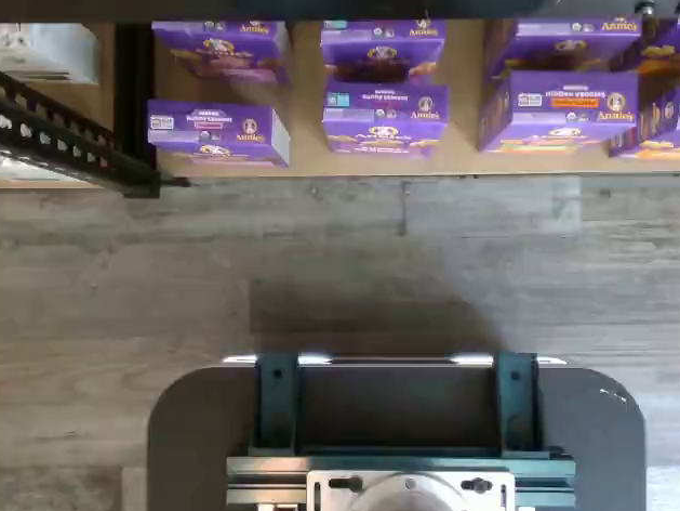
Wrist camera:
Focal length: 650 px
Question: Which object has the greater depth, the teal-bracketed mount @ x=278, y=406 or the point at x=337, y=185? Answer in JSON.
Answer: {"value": "point at x=337, y=185"}

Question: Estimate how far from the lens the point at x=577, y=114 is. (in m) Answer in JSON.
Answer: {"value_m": 0.719}

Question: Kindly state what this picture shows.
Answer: The picture shows a top-down view of a dark, rounded platform with metal fittings on a floor in front of a shelf of purple boxes.

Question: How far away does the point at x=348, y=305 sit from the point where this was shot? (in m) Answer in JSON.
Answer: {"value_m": 1.004}

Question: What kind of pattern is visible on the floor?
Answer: The floor has a greyish-brown wood-grain plank pattern.

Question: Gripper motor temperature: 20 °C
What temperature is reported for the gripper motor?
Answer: The reported gripper motor temperature is 20 °C.

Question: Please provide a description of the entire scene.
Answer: The view looks down on a wood-patterned floor, with a shelf of purple Annie's boxes along the top of the picture. At the bottom is a dark, rounded platform carrying metal rails and brackets. A black perforated metal frame stands at the upper left, beside some pale packages.

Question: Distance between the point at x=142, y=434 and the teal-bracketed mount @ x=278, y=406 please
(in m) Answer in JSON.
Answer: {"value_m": 0.464}

